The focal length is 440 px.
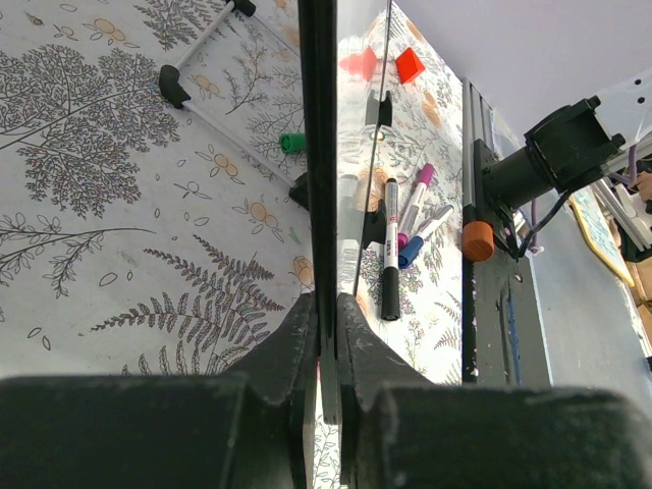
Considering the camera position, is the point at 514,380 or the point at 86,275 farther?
the point at 514,380

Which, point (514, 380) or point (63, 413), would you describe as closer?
point (63, 413)

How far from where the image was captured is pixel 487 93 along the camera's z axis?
2.605 ft

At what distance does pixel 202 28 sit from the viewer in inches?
12.10

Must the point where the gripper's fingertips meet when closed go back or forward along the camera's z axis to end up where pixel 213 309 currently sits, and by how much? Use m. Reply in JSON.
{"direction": "forward", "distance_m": 0.058}

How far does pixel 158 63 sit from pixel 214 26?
7.8cm

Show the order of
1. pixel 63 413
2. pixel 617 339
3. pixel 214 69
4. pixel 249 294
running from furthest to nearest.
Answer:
pixel 617 339 → pixel 214 69 → pixel 249 294 → pixel 63 413

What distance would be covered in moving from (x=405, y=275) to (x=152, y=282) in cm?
20.1

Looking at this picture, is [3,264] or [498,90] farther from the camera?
[498,90]

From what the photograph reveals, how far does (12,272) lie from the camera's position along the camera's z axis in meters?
0.158

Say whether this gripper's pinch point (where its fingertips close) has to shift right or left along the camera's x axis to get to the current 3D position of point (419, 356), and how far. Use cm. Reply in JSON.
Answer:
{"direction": "right", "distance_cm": 6.5}

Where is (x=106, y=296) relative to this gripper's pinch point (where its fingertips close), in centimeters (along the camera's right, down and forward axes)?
(-8.8, 0.1, 2.7)

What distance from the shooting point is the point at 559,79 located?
755 millimetres

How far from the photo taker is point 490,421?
0.103ft

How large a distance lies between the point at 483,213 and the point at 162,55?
357mm

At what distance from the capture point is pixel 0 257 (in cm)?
15.7

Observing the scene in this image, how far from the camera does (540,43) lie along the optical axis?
0.724 meters

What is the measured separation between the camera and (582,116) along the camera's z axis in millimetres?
453

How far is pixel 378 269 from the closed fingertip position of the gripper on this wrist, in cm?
17.2

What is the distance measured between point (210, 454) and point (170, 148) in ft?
0.750

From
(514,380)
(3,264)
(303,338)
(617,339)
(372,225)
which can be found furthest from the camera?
(617,339)

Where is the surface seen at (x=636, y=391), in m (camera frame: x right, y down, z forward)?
(0.443, 0.210, 0.609)

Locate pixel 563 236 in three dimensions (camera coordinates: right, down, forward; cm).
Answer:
(39.9, -1.3, 72.5)

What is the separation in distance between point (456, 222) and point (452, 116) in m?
0.232

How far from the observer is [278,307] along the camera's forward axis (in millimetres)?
236

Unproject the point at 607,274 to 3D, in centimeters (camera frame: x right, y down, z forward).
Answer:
(54.6, 5.8, 83.2)

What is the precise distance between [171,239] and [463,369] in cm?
23.8
